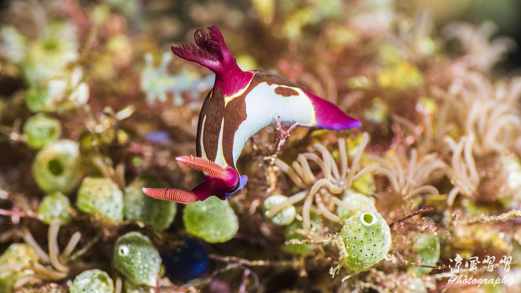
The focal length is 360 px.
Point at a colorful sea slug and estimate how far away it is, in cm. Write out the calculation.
Location: (239, 116)
Opposite edges: (153, 197), (282, 77)
Size in the image = √((282 − 153)² + (197 − 77)²) = 176 px
Physical size ≈ 2.6 cm
Distance = focal length × physical size ÷ size in the image = 360 × 2.6 ÷ 176 = 5.3 cm
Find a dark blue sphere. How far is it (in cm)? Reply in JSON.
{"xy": [186, 260], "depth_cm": 6.5}
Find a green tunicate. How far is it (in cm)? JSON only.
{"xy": [365, 240], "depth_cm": 5.2}
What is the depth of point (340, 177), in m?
0.063
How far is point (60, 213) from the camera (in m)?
0.066
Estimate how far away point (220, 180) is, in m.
0.049
